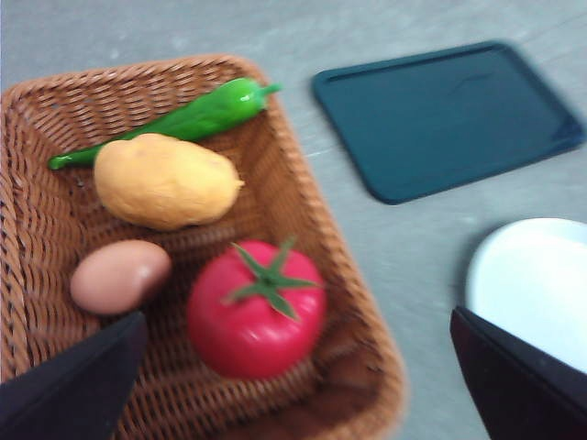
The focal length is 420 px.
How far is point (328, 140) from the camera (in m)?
0.394
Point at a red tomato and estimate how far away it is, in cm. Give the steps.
Pixel: (258, 311)
Opposite edges: (238, 377), (273, 245)
Size in pixels = sqrt((273 - 238)**2 + (377 - 245)**2) = 137 px
Physical size ~ 7.6 cm
Depth = focal length * physical size / size in pixels = 420 * 7.6 / 137 = 23.3 cm
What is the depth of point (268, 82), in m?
0.328
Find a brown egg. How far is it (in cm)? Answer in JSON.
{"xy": [120, 276], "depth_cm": 25.4}
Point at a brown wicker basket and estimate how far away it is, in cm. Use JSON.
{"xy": [46, 211], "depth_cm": 27.7}
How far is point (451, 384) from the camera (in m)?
0.298
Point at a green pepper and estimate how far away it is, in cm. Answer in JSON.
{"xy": [184, 120], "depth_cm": 31.6}
